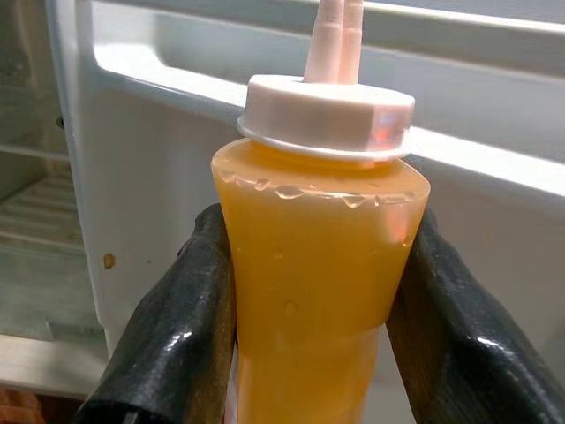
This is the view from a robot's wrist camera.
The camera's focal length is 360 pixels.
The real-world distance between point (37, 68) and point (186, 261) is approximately 32.7 in.
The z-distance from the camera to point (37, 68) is 27.4 in.
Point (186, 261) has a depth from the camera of 2.6 in.
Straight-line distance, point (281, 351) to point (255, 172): 1.6 in.
